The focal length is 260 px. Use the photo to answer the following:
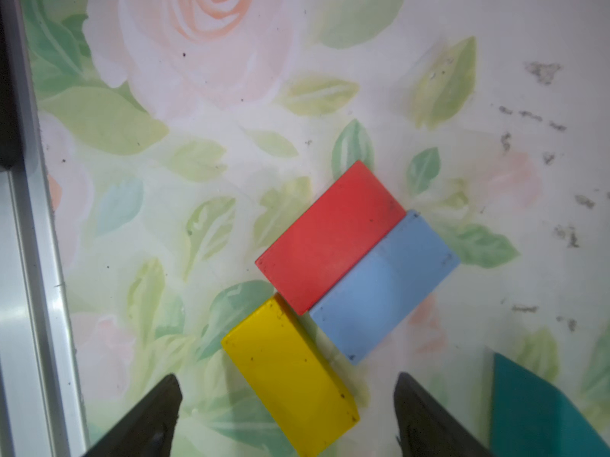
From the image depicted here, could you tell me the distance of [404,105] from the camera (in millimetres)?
125

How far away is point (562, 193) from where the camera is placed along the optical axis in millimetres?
125

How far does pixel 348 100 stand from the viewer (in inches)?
4.89

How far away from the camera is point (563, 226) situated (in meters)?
0.124

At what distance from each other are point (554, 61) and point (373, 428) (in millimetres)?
176

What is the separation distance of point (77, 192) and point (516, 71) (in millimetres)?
215

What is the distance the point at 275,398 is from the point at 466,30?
0.175 meters

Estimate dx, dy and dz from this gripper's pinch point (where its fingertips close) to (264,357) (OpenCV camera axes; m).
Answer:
(-0.011, -0.003, 0.013)

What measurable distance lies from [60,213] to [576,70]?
0.823 feet

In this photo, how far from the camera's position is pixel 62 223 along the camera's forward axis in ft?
0.394

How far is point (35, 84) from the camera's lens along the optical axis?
12.2cm

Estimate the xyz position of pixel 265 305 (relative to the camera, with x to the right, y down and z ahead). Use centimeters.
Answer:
(-1.7, 3.1, 10.6)

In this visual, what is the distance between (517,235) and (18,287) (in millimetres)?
242

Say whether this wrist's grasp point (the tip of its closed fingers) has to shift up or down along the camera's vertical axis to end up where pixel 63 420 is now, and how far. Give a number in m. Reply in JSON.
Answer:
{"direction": "down", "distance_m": 0.037}

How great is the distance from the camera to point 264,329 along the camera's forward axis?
10.6 cm

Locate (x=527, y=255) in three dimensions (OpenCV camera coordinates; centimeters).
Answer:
(10.0, 1.2, 12.4)

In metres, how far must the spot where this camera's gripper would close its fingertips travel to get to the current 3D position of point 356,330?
0.034

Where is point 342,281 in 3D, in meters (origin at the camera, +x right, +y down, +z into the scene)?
(0.015, 0.021, 0.108)

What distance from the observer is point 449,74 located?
12.5cm

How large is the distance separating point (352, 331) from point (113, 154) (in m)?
0.138

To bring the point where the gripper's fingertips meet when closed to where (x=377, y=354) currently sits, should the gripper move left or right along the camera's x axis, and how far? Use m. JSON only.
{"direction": "right", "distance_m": 0.040}

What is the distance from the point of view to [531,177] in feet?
0.409
